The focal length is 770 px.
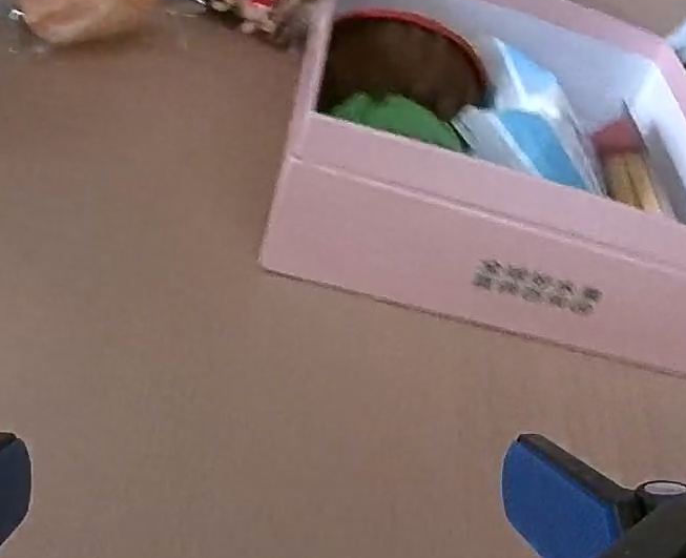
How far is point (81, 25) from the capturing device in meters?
0.34

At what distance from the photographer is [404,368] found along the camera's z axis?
0.27 metres

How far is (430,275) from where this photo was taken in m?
0.28

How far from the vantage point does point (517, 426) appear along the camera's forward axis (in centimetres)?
26.9

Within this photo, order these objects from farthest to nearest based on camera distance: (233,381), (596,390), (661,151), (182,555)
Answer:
(661,151), (596,390), (233,381), (182,555)

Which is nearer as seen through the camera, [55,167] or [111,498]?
[111,498]

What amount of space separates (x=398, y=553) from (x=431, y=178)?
0.389 ft

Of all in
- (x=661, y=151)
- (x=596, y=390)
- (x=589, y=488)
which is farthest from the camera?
(x=661, y=151)

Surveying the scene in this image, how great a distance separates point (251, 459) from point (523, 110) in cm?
16.4

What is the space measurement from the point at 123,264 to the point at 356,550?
12.9 centimetres

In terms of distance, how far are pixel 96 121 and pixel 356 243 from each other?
0.436ft

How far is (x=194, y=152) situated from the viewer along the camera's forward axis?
12.88 inches

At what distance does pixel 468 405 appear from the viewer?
0.27 m

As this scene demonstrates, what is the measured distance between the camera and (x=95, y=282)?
262mm

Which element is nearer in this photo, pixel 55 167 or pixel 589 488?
pixel 589 488

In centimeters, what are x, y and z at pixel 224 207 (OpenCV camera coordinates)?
(-4.7, -2.8, 30.8)

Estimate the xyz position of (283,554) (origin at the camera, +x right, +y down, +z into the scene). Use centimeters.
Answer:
(-1.6, 7.7, 21.1)

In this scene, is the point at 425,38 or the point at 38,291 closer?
the point at 38,291

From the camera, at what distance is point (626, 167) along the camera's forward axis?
352 millimetres

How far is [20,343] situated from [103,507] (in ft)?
0.21

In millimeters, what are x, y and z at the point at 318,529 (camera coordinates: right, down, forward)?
(-6, 72, 221)

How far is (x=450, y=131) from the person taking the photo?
1.004ft

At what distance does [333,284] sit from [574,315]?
3.66 inches
